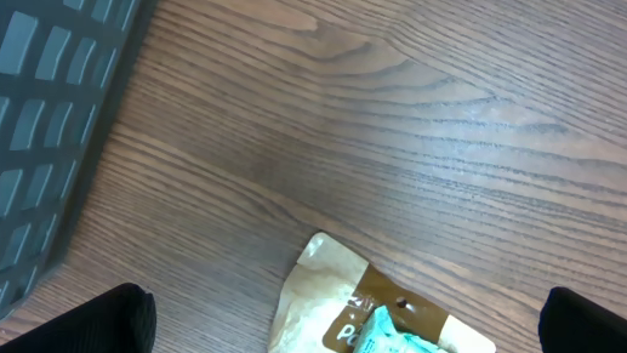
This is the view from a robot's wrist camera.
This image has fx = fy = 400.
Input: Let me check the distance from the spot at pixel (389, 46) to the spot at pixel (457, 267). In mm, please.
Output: 161
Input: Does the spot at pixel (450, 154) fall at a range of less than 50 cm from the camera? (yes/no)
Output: yes
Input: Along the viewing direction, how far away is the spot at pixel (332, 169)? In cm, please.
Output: 27.5
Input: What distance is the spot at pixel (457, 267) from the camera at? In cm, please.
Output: 27.2
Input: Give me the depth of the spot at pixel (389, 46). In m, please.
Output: 0.263
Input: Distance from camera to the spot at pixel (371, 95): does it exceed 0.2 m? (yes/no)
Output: yes
